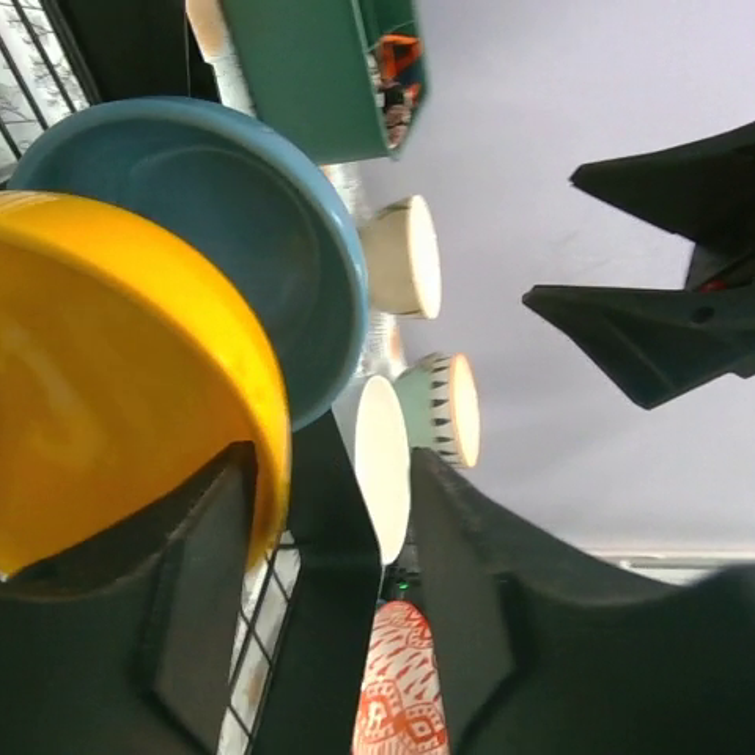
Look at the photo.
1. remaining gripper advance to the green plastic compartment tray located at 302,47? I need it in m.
0.309 meters.
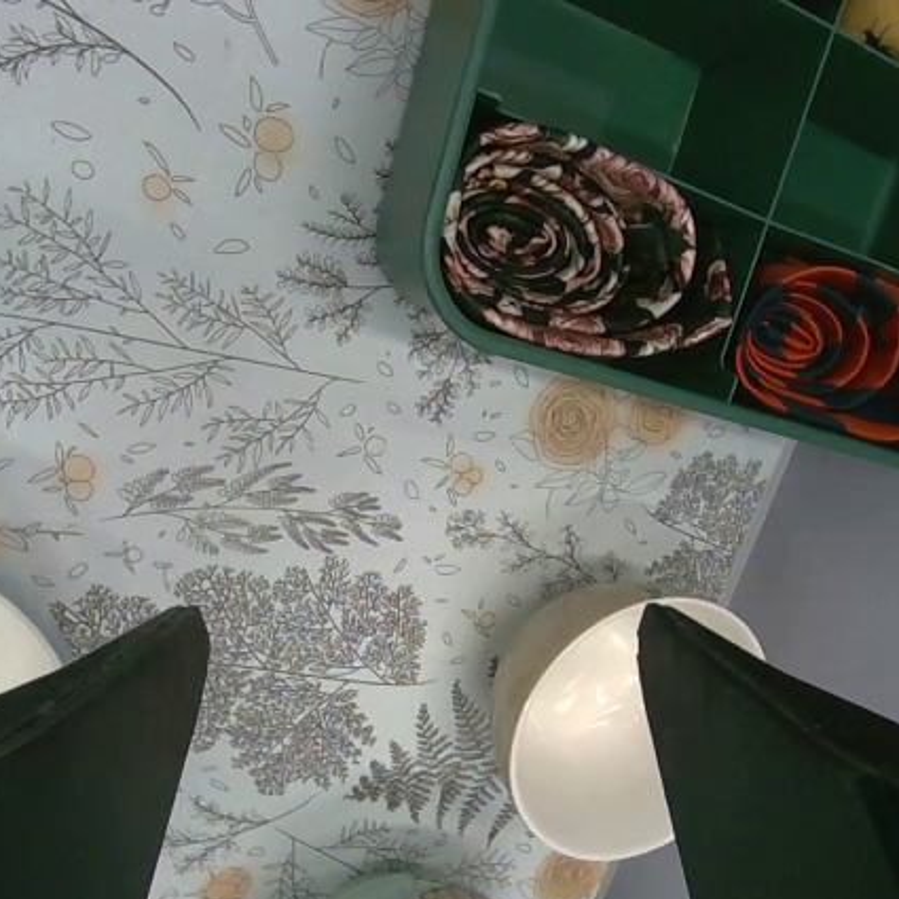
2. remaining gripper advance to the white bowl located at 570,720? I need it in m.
0.091 meters.
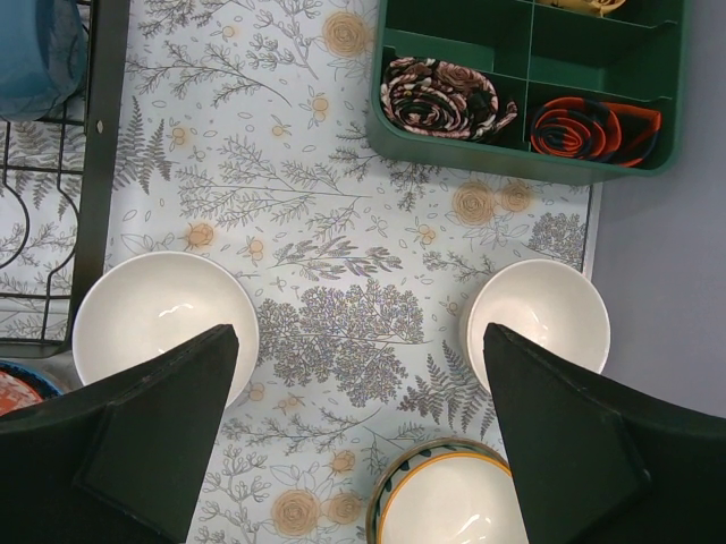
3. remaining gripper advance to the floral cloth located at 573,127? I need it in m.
0.248 meters.
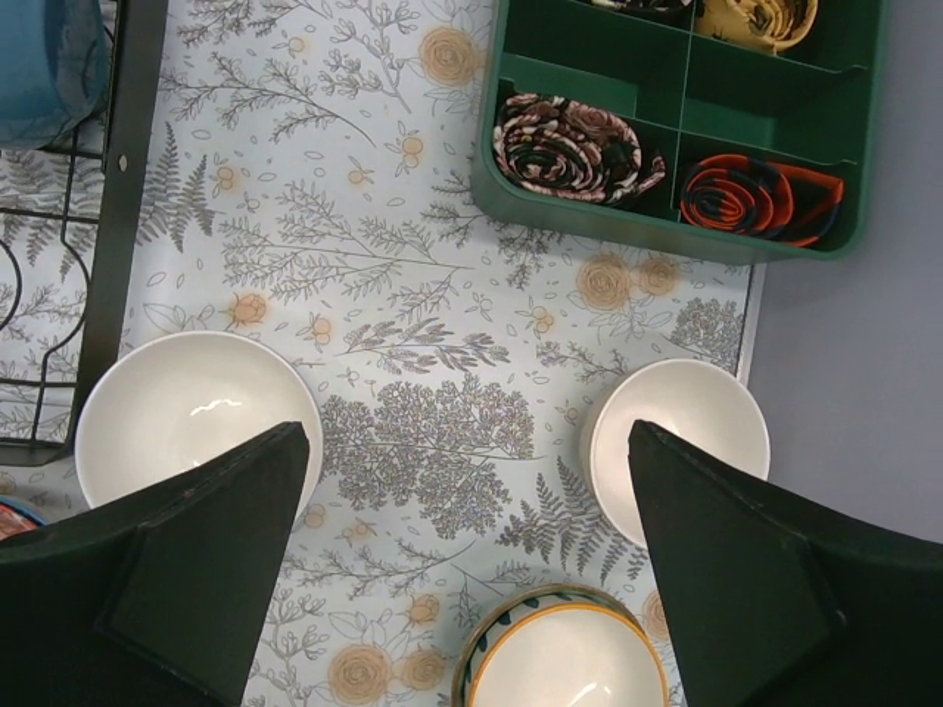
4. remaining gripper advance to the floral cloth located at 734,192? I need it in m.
0.243 meters.
